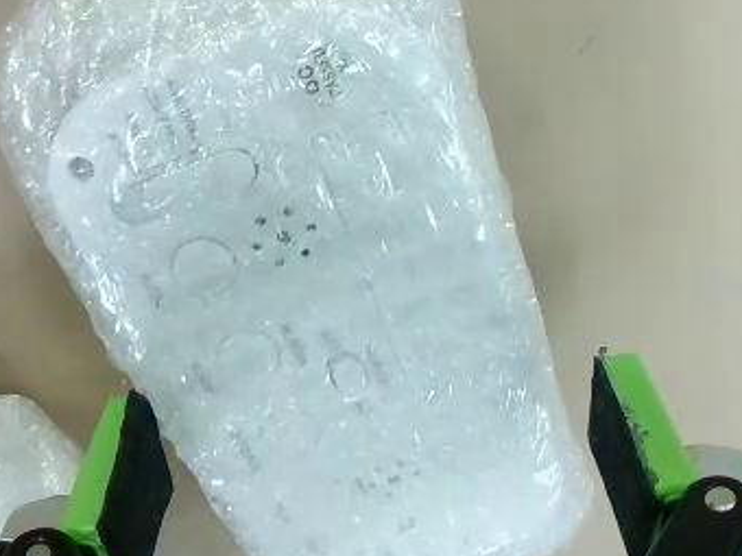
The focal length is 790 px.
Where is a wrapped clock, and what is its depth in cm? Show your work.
Position in the image: (295, 271)
Edges: (83, 298), (505, 184)
Size in pixels = sqrt((505 - 83)^2 + (298 - 184)^2) = 437 px
Physical size: about 7.8 cm
Depth = focal length * physical size / size in pixels = 790 * 7.8 / 437 = 14.1 cm
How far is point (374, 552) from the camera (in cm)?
16.7
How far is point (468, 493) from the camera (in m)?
0.161
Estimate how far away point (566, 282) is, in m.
0.203
